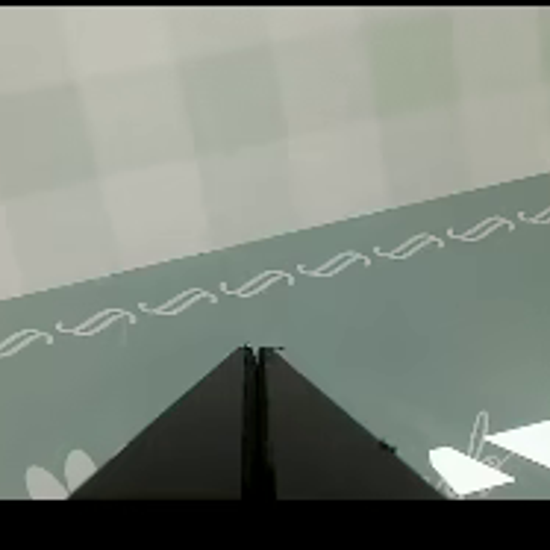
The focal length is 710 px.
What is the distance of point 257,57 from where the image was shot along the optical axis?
28.9cm

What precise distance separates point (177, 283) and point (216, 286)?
16mm

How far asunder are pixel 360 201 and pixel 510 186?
72 millimetres

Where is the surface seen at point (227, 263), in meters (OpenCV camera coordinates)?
(-0.020, -0.005, 0.304)

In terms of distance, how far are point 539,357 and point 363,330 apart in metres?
0.092

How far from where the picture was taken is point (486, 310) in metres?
0.334

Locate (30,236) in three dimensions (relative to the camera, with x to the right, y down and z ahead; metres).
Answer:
(-0.099, -0.016, 0.285)

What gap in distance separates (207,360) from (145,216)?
69mm

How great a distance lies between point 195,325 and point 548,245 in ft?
0.554

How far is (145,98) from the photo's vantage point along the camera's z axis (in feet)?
0.929

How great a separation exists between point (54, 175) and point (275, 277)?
0.333 feet

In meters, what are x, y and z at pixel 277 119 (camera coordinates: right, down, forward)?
(0.001, -0.066, 0.296)

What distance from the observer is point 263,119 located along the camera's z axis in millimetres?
294

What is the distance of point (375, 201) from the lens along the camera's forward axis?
312 millimetres

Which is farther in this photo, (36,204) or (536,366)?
(536,366)

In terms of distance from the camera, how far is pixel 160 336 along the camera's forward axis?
30.5cm

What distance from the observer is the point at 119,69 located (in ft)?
0.915

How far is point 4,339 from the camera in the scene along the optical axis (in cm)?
29.2

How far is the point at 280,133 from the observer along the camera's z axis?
297mm
